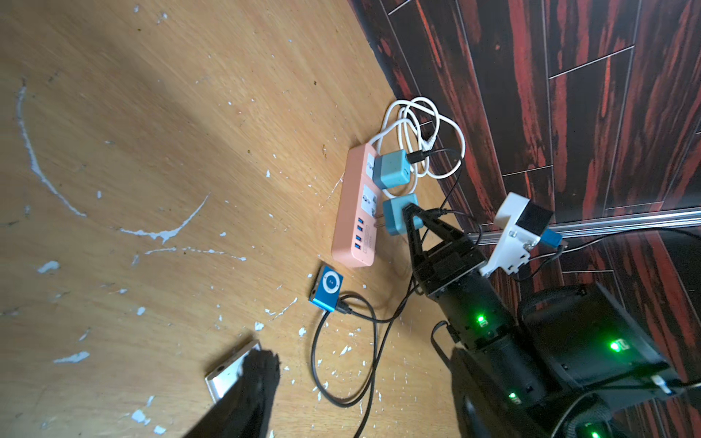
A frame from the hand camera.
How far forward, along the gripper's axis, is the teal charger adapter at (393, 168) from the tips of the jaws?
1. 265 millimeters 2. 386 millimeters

1.

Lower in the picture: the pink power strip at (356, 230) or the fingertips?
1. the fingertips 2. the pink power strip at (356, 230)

1.

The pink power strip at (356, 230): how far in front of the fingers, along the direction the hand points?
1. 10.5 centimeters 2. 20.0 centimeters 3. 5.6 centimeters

2.

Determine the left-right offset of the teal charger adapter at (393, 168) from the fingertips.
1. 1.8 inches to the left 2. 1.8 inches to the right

2.

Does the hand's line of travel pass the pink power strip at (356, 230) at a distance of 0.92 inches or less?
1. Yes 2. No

2.

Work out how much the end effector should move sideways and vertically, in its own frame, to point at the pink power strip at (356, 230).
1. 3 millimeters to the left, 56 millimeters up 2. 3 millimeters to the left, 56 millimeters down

2.

